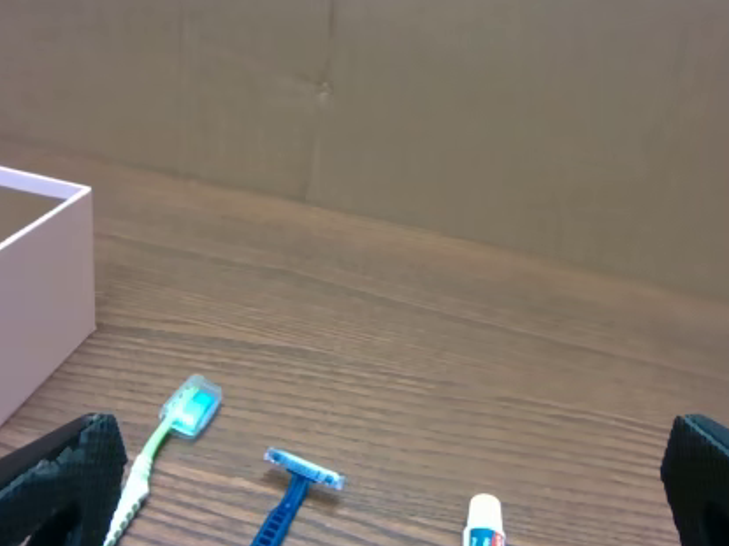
Operator: Approaching the green toothbrush seen at [162, 436] to sweep it apart from the toothpaste tube seen at [483, 531]: come at it from the right or left, in camera terms?
Robot: Right
Operator: Counting pixel columns from the left edge, does the green toothbrush seen at [162, 436] come after the middle column?
Robot: No
Operator: Suppose the robot picks up the blue razor seen at [288, 497], then the toothpaste tube seen at [483, 531]. Which way does its hand move between the picks, right or left?
Robot: Right
